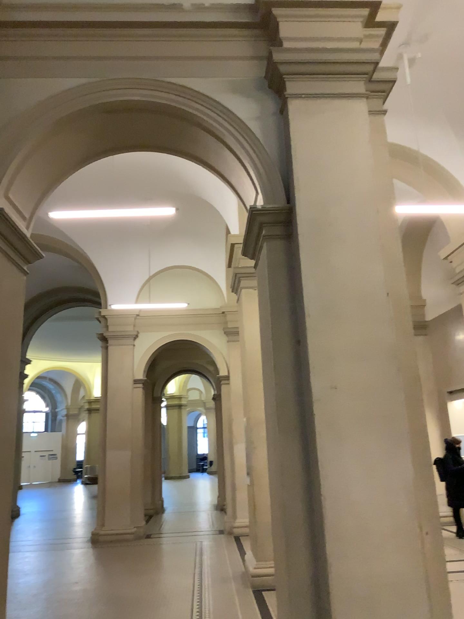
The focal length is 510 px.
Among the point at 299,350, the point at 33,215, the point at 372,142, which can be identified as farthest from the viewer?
the point at 33,215

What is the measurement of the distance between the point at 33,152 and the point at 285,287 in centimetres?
196

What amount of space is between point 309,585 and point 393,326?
1.53 meters

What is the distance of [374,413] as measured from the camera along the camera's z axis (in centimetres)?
289

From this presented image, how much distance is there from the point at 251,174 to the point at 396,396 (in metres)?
1.71

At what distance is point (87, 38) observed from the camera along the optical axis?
363 cm

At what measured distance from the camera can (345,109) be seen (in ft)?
11.2

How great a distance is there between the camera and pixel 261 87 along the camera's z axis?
12.1 feet

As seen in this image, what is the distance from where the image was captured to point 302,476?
2951mm

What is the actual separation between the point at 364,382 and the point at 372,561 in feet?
3.06

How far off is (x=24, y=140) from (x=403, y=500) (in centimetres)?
325

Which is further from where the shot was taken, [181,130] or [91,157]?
[91,157]

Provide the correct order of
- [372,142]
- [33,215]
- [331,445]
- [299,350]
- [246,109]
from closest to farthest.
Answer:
[331,445], [299,350], [372,142], [246,109], [33,215]

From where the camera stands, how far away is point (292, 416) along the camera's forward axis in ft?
10.0

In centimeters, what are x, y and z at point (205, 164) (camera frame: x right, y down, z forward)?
(-20, -109, 405)

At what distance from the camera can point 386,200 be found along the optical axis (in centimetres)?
342

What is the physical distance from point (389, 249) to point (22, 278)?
8.50 ft

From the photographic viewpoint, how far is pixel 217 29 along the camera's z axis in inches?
147

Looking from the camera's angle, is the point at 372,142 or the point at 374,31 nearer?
the point at 372,142

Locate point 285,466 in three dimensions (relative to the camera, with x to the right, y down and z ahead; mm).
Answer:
(322, 973, 3055)

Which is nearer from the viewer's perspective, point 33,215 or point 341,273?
point 341,273

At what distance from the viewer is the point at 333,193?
10.6ft

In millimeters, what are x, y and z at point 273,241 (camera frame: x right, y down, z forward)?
(274, -398, 3348)
